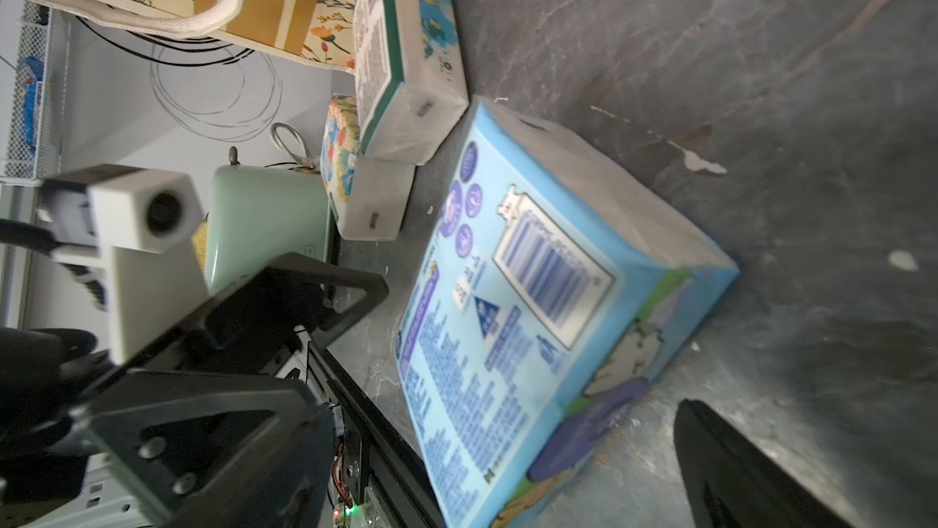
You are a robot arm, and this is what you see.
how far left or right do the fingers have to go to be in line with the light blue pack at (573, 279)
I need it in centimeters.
Right 1.8 centimeters

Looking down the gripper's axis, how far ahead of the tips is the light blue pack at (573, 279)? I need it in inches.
0.6 inches

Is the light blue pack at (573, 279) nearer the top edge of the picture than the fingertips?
Yes

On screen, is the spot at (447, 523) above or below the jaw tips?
Below

